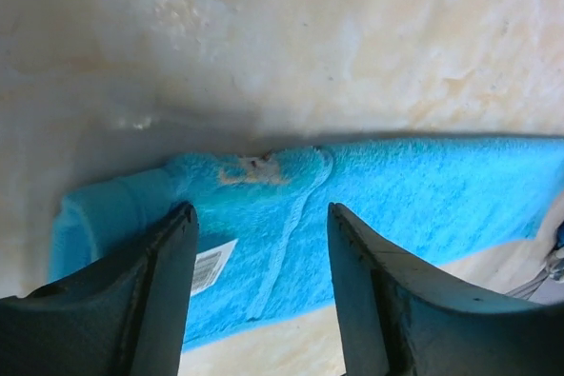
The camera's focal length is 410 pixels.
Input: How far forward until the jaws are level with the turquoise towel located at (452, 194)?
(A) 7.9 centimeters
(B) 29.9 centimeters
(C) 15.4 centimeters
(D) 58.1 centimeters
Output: A
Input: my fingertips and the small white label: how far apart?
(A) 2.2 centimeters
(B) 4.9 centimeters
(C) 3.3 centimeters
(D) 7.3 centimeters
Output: C
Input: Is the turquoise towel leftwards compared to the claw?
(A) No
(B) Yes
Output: A
